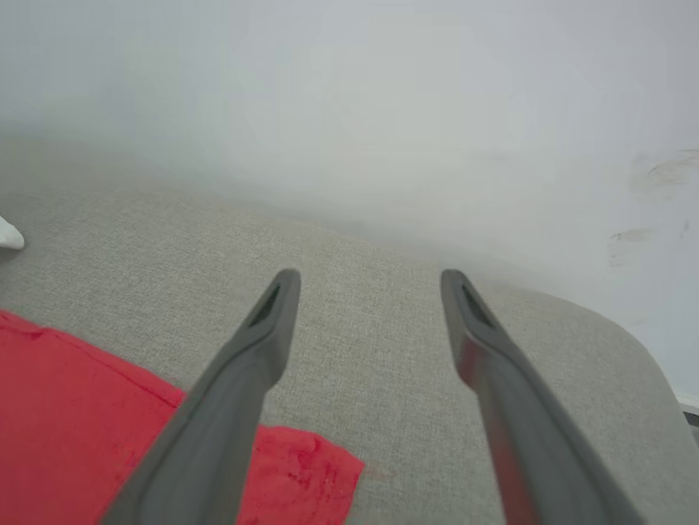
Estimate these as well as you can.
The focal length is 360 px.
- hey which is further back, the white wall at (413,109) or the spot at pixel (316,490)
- The white wall at (413,109), by depth.
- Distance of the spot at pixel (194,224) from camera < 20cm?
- No.
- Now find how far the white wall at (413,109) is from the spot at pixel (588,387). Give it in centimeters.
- Around 33.6cm.
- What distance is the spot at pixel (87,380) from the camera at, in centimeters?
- 22.0cm.
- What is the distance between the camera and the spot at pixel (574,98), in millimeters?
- The spot at pixel (574,98) sits about 360mm away.
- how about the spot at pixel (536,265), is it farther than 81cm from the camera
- No.
